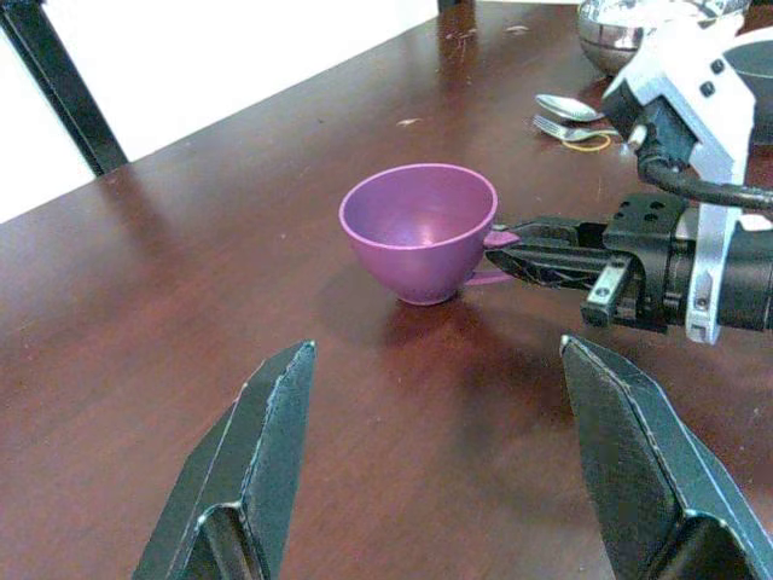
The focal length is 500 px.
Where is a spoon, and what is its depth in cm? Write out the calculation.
Position in the image: (573, 109)
Opposite edges: (535, 97), (599, 119)
Size in the image = sqrt((599 - 535)^2 + (119 - 97)^2) = 68 px
Real size ≈ 7.2 cm
Depth = focal length * real size / size in the image = 500 * 7.2 / 68 = 52.9 cm
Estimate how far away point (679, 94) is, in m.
0.18
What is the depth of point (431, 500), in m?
0.25
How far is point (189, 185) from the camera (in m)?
0.57
